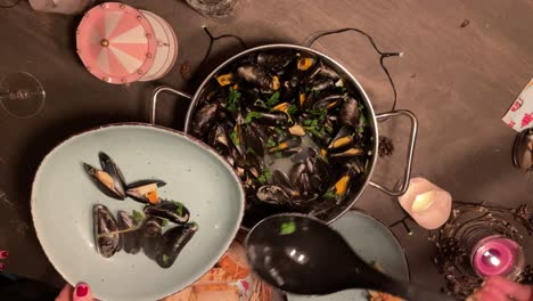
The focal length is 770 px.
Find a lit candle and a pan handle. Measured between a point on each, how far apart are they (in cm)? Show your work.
Lit candle: at (426, 203), depth ≈ 103.6 cm
Pan handle: at (409, 151), depth ≈ 97.4 cm
Difference in the image plane ≈ 7.8 cm
Depth difference = 103.6 - 97.4 = 6.2 cm
Straight-line distance = √(difference in the image plane² + depth difference²) = √(7.8² + 6.2²) = 10.0 cm
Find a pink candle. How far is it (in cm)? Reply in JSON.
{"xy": [497, 257], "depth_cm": 101.4}
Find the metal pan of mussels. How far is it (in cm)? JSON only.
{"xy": [290, 131], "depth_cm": 99.1}
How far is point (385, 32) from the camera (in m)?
1.023
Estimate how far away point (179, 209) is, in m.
0.955
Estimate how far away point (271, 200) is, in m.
0.991
